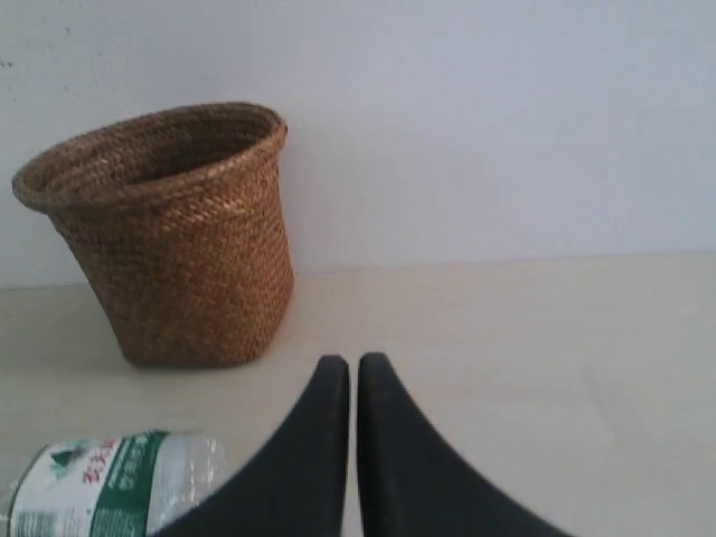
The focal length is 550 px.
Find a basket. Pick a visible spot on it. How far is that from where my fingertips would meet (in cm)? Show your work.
Where the fingertips would meet: at (354, 393), depth ~ 12.0 cm
Basket: at (162, 201), depth ~ 46.3 cm
Forward = object depth - fingertip depth = 46.3 - 12.0 = 34.3 cm
Right of the fingertips ~ -16.2 cm
Down from the fingertips ~ -7.0 cm
Total distance = sqrt(forward**2 + right**2 + down**2) = sqrt(34.3**2 + (-16.2)**2 + (-7.0)**2) = 38.6 cm
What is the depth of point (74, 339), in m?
0.714
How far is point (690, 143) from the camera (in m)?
0.638
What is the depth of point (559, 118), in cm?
64.1
